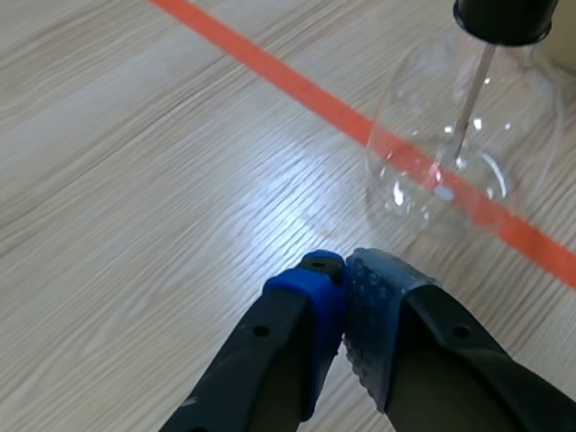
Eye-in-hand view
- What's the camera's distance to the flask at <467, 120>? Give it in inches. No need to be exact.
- 9 in.
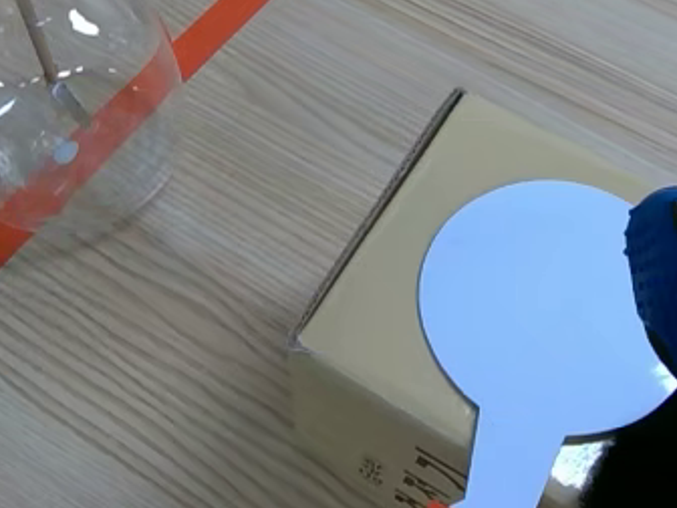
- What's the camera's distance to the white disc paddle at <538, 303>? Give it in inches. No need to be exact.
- 8 in.
